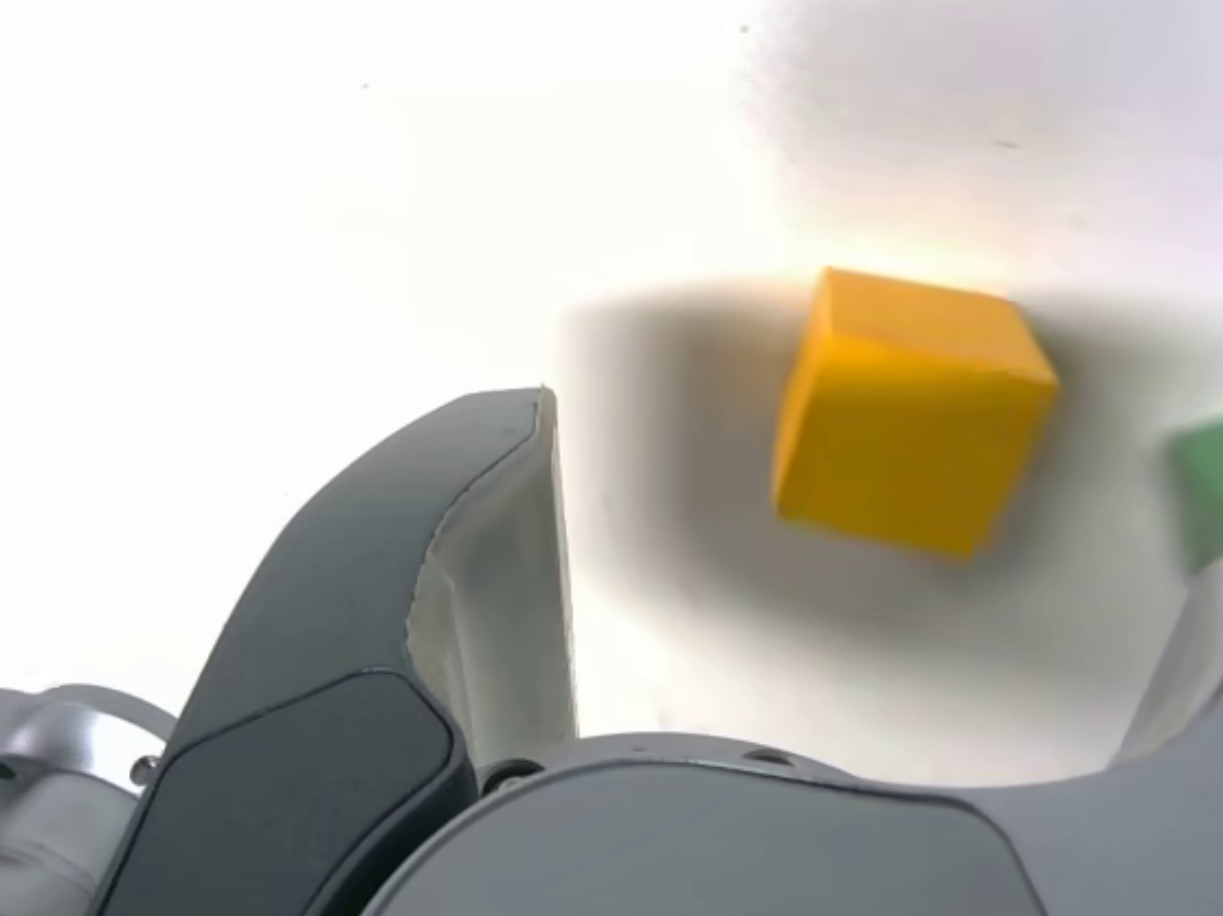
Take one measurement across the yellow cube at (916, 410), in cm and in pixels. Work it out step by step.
Actual size ≈ 5.2 cm
Edge pixels: (892, 542), (940, 287)
Size in the image = √((940 − 892)² + (542 − 287)²) = 259 px
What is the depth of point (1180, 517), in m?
0.192
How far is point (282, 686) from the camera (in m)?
0.075
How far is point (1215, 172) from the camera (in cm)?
15.5
